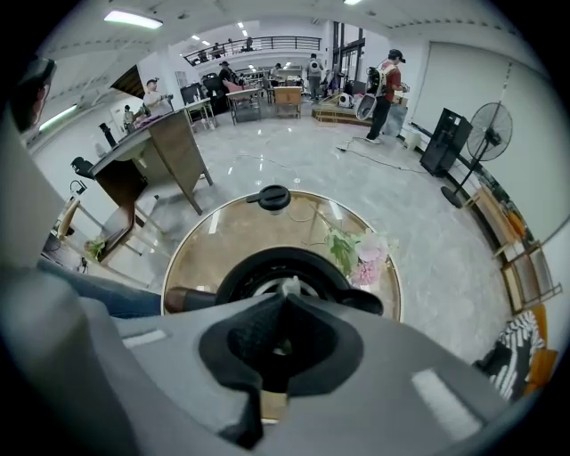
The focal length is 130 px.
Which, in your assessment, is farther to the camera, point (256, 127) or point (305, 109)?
point (305, 109)

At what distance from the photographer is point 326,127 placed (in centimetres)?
232.0

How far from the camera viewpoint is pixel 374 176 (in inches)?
50.02

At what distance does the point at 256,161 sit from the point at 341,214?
1.450 m

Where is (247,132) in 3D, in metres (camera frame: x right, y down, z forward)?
(-0.774, -1.875, 2.291)

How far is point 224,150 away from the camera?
180.8cm

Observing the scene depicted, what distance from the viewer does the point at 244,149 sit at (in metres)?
1.779

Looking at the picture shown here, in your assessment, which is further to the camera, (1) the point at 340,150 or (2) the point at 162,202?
(1) the point at 340,150

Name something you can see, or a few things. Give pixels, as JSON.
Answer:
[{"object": "tea bag", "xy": [289, 286]}, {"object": "teapot", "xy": [233, 283]}]

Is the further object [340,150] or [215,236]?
[340,150]

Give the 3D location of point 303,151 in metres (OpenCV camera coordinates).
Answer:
(0.229, -0.981, 1.623)

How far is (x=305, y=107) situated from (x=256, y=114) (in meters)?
1.339

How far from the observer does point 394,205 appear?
1.015m

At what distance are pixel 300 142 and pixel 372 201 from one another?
140.0cm

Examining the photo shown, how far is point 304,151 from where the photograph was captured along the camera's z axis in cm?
162.2

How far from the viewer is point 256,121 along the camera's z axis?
280.2 cm

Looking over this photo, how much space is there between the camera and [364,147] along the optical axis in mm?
1760

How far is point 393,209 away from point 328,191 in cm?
61.2
